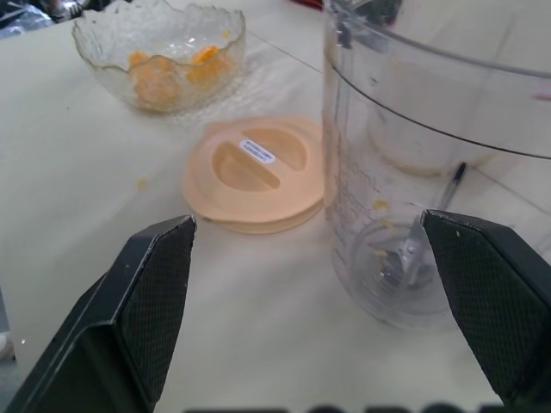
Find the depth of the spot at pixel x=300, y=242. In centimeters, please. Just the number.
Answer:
26.2
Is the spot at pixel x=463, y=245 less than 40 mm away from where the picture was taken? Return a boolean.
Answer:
false
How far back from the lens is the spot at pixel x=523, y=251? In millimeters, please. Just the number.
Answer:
68
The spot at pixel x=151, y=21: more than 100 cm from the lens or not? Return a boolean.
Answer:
false
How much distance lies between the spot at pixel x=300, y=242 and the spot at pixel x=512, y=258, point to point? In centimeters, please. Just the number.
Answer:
19.8
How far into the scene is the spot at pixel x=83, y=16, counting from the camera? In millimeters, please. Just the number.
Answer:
376
